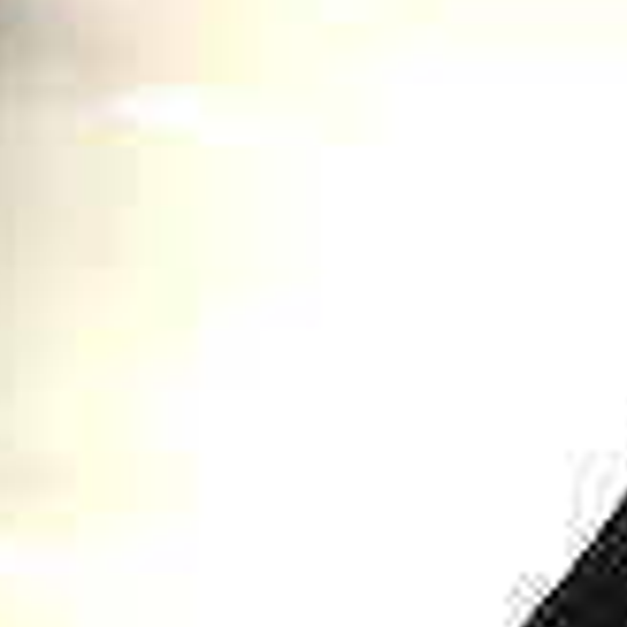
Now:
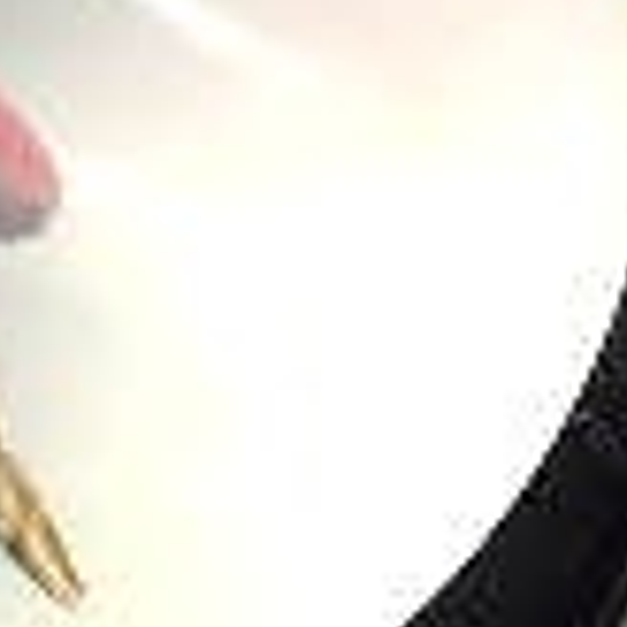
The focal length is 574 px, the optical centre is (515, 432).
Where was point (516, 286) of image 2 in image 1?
out of view
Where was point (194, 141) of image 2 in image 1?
[86, 89]
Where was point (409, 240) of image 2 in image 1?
[461, 170]
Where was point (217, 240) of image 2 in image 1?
[153, 231]
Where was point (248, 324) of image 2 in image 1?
[227, 344]
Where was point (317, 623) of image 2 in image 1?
out of view
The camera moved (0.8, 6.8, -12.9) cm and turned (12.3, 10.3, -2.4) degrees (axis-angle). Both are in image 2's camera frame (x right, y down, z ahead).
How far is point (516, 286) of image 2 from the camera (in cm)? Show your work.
In image 1: out of view, so can't triangulate
Estimated depth ≈ 47.3 cm
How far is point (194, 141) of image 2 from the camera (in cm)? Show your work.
In image 1: (86, 89)
Lens distortion: too large to triangulate
Estimated depth ≈ 27.1 cm
